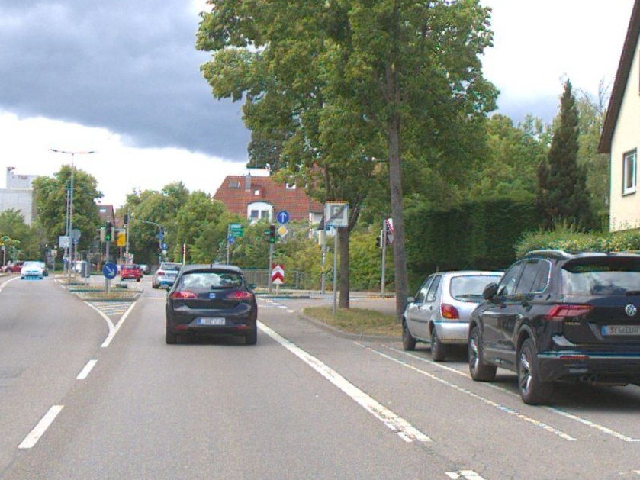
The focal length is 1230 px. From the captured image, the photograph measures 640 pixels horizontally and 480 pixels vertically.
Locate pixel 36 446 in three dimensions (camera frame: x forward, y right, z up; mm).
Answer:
(10335, -2406, -1664)

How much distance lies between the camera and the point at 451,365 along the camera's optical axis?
1877cm

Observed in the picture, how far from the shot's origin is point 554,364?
13053mm

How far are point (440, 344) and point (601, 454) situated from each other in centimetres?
943

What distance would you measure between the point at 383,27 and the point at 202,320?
6756 mm

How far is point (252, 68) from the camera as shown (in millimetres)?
33206

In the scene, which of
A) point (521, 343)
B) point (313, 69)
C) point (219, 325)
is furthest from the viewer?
point (313, 69)

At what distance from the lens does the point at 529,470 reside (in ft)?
30.8

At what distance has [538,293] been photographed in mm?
13976

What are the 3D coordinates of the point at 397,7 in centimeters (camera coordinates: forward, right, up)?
(2446, 153, 437)

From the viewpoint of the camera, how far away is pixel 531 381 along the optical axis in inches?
545

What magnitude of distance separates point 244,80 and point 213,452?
22.5 m

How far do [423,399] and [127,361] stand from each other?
6185 mm

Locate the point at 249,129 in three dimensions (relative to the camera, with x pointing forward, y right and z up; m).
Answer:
(33.23, -1.92, 2.85)

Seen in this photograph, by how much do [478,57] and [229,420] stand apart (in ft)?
48.4

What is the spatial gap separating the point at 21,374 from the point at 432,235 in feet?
70.4

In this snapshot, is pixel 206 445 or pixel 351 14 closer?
pixel 206 445

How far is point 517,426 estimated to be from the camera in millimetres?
11858

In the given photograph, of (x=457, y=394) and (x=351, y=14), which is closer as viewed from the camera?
(x=457, y=394)

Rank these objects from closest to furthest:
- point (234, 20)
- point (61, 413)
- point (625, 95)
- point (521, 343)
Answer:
1. point (61, 413)
2. point (521, 343)
3. point (234, 20)
4. point (625, 95)

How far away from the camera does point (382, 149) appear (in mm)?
31352

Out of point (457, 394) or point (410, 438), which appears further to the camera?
point (457, 394)

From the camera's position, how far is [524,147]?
61134 millimetres
